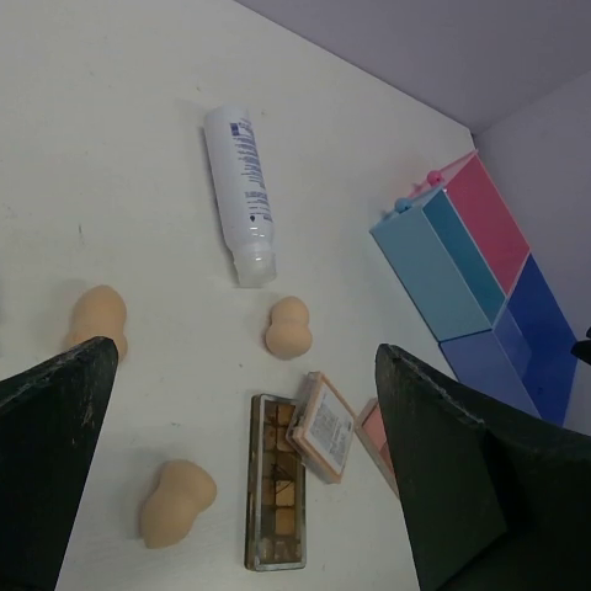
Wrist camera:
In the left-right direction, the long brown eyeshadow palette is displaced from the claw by 1.8 cm to the right.
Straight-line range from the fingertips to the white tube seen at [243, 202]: 27.1 cm.
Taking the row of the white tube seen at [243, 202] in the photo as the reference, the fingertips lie below it.
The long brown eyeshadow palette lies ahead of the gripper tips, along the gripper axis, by 5.5 cm.
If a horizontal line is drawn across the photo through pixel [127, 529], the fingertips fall above it.
